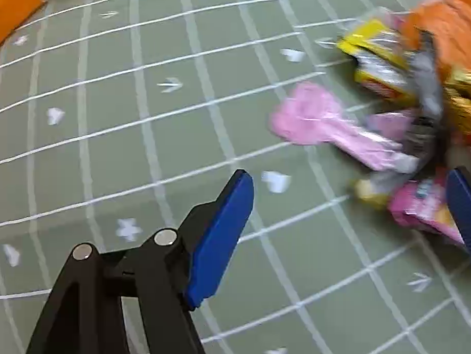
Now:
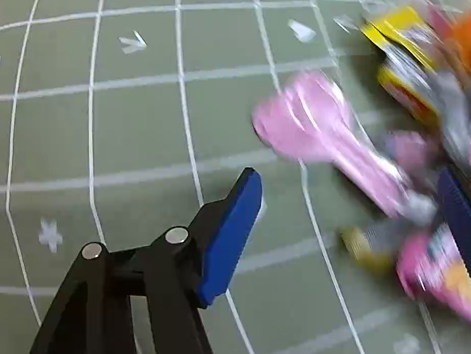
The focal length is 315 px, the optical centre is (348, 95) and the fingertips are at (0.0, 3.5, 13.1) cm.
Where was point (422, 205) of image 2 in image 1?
[407, 159]
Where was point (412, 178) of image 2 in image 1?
[396, 143]
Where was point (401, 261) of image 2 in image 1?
[395, 201]
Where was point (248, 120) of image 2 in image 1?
[266, 122]
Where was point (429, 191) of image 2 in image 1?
[412, 151]
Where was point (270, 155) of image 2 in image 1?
[285, 144]
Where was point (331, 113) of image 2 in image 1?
[325, 108]
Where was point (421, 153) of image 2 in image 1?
[402, 125]
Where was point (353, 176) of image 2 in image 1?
[348, 149]
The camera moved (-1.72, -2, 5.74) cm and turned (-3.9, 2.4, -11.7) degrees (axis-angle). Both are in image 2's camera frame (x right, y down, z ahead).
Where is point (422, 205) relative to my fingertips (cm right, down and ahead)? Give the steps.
Match in image 1: (407, 159)
Lens distortion: too large to triangulate
Depth by eye ~ 15.5 cm
Right of the camera ~ 3.9 cm
Down from the camera ~ 5.8 cm
Offset = (right, down, depth) - fingertips = (3.9, 5.8, 15.5) - (0.0, 3.5, 13.1) = (3.9, 2.3, 2.4) cm
Between the fingers? no
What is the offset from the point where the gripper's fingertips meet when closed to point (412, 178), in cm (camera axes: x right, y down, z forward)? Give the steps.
Match in image 1: (396, 143)
Lens distortion: small
Corrected for the turn = (396, 143) rotated by (3.9, -2.4, 11.7) degrees = (374, 128)
Parallax in y = 128 - 178 = -50 px
Pixels from centre = 128 - 95 = 33 px
Depth = (focal length * move down - pixels from centre * move ahead) / parallax = (315 * (-2) - 33 * 5.74) / (-50) = (-630 - 189.42) / (-50) = -819.42 / (-50) = 16.4 cm
Right of the camera ~ 3.5 cm
Down from the camera ~ 4.5 cm
Offset = (right, down, depth) - fingertips = (3.5, 4.5, 16.4) - (0.0, 3.5, 13.1) = (3.5, 1.0, 3.3) cm
Between the fingers? no
